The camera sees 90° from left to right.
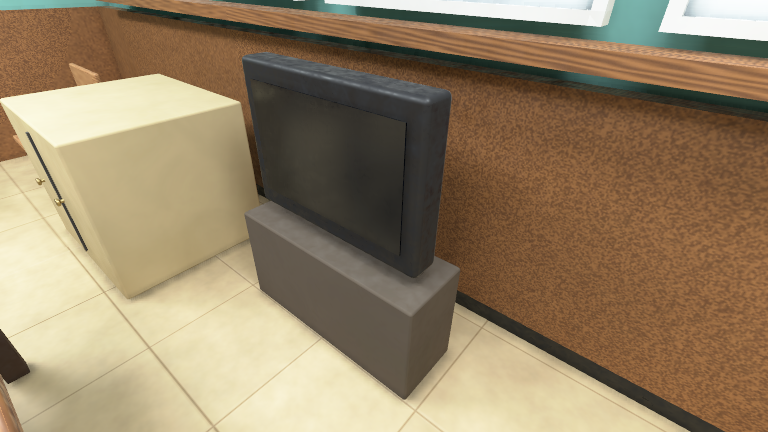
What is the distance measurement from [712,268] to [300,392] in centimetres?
139.0

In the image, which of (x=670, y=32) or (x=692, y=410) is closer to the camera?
(x=670, y=32)

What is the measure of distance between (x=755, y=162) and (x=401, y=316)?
3.281ft

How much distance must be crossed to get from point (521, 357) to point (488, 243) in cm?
49.1

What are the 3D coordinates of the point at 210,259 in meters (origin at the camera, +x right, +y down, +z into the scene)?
(-0.942, 0.236, 2.077)

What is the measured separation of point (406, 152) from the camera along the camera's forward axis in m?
1.017

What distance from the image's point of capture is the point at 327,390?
1.440 metres

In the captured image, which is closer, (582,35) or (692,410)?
(582,35)

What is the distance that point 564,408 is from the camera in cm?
139.5

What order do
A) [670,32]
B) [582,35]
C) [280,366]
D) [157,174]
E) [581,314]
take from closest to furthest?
[670,32] → [582,35] → [581,314] → [280,366] → [157,174]

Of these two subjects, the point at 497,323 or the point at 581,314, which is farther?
the point at 497,323

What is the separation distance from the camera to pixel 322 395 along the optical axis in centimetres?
142.2

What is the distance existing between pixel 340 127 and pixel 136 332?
4.329 ft

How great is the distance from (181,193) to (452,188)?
1.269 metres

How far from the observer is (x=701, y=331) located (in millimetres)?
1176

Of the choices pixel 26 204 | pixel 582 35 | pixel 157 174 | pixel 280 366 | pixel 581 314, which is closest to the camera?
pixel 582 35

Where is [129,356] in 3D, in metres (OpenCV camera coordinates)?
(-1.032, 0.570, 1.551)

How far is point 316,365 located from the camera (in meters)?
1.530

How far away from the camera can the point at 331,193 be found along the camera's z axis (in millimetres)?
1298

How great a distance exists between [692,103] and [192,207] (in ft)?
6.515

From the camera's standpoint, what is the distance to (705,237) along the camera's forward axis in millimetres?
1069

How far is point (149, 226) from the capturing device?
69.26 inches

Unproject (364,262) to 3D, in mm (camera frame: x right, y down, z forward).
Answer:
(-70, 167, 1375)
